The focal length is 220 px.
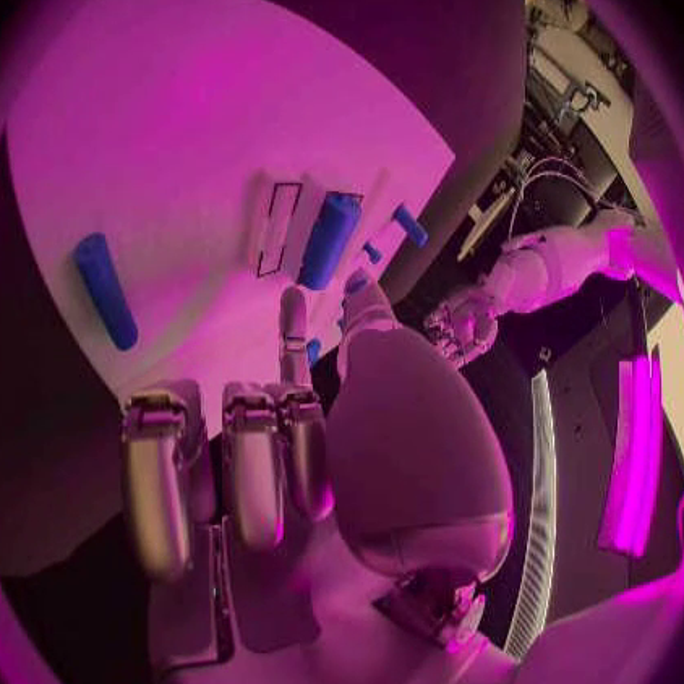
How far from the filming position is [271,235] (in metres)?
0.124

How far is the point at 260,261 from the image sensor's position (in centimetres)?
13.3

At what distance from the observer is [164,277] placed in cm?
9.4

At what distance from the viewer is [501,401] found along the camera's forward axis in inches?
62.22

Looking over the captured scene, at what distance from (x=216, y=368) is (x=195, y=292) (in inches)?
3.60

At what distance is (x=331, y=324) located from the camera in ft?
1.194

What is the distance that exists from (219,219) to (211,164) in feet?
0.088

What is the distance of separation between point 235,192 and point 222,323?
90 millimetres

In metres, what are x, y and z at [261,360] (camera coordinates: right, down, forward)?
(-0.100, 0.018, 0.261)

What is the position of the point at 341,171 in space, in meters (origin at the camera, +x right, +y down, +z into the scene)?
(0.000, -0.099, 0.141)

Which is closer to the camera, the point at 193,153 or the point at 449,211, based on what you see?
the point at 193,153

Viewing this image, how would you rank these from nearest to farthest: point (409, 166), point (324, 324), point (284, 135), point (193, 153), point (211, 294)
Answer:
1. point (193, 153)
2. point (284, 135)
3. point (211, 294)
4. point (409, 166)
5. point (324, 324)

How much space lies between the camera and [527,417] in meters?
1.774

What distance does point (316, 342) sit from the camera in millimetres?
356

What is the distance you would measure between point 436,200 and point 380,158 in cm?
21.9

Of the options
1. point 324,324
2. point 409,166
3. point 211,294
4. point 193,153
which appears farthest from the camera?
point 324,324

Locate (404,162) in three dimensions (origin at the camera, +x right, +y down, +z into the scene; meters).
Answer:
(0.061, -0.141, 0.184)

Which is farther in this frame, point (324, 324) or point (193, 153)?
point (324, 324)

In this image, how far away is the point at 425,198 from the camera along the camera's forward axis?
27.7cm

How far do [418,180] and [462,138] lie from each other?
10.2 cm

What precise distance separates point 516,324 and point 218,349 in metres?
2.830

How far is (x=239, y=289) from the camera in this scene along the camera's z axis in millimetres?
150
